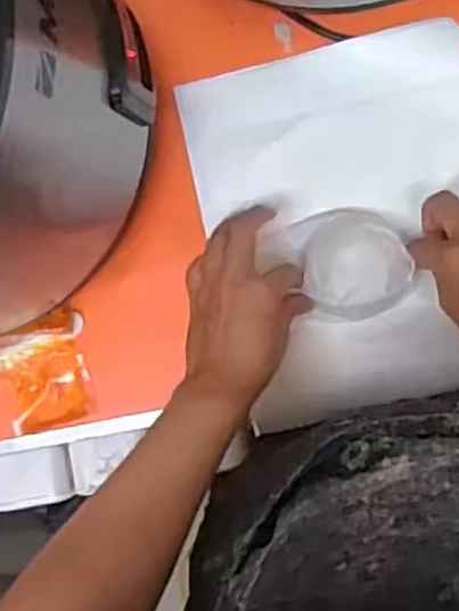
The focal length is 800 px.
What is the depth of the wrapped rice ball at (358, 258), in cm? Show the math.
Opposite edges: (302, 265), (415, 264)
Actual span ≈ 9.3 cm
Apparent span = sqrt((415 - 302)^2 + (265 - 264)^2) = 113 px
Depth = focal length * actual span / apparent span = 800 * 9.3 / 113 = 65.8 cm
